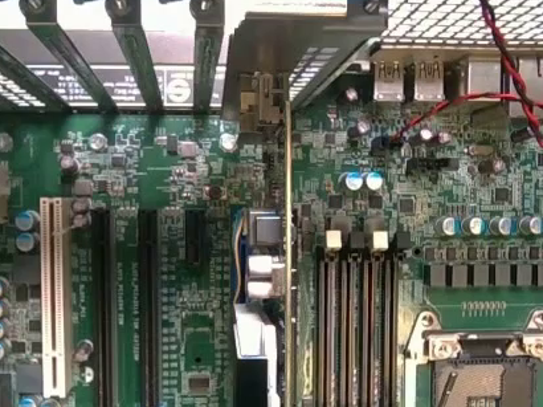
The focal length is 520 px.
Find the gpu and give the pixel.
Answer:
(254, 393)

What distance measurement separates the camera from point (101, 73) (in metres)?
0.169

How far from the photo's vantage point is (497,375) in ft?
0.831

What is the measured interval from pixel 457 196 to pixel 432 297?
4.9 centimetres

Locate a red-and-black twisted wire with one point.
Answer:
(517, 82)

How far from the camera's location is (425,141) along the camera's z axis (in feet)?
0.795

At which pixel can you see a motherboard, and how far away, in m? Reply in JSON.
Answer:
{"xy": [192, 340], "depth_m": 0.234}

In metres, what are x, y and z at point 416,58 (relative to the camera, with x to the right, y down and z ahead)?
(0.060, -0.061, 0.230)

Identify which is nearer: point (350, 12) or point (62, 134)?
point (350, 12)

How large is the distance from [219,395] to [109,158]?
0.120 m

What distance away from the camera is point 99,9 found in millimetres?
125

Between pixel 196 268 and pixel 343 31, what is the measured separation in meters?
0.134

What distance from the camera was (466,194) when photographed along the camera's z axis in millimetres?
255

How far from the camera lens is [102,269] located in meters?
0.227

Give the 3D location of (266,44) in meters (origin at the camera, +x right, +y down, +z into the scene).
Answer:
(-0.002, -0.042, 0.143)

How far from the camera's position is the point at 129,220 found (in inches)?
9.09

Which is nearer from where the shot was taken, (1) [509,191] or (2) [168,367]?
(2) [168,367]

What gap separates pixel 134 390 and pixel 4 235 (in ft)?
0.300

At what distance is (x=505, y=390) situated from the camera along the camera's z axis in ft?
0.830

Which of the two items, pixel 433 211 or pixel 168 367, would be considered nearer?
pixel 168 367
